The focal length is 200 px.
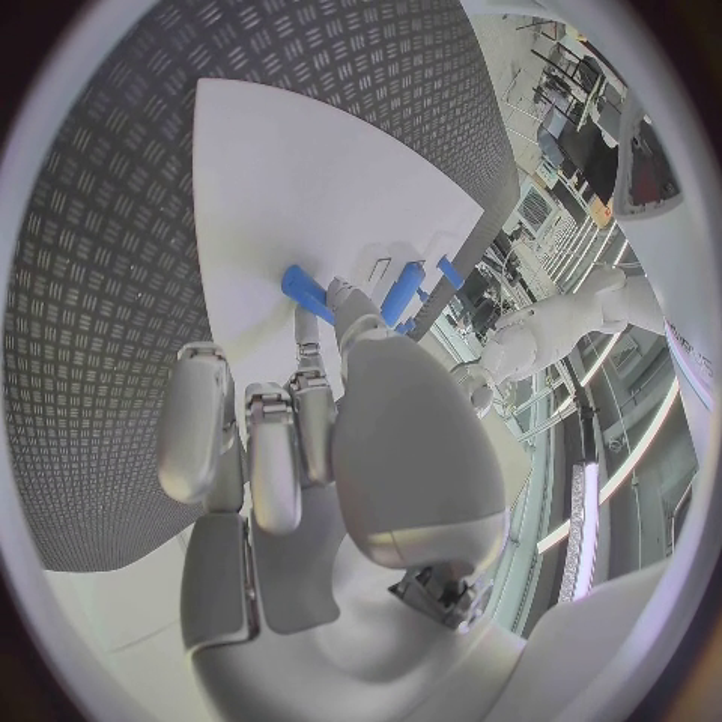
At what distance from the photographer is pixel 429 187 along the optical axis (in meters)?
0.142

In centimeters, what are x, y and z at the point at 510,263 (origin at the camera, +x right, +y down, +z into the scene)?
(60.2, -29.7, 60.4)

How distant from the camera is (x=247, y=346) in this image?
129 mm

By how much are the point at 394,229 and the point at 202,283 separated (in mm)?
142

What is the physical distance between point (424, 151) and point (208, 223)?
143 mm

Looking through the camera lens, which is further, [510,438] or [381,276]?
[510,438]

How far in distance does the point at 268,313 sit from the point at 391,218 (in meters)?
0.108

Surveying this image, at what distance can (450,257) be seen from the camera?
0.304 meters

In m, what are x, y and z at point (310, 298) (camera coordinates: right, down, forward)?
(-0.027, -0.031, 0.121)

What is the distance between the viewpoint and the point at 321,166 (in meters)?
0.079

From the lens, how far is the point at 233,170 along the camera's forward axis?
0.183 ft

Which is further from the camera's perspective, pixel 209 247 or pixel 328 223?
pixel 328 223

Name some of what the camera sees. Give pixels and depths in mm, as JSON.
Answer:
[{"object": "white task board", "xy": [286, 167], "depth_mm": 69}]

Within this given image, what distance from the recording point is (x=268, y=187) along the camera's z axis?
0.070 meters

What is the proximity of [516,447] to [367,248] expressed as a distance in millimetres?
1505

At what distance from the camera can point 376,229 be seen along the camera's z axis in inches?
5.45

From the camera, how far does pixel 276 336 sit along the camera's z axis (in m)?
0.144

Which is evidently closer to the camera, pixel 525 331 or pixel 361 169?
pixel 361 169
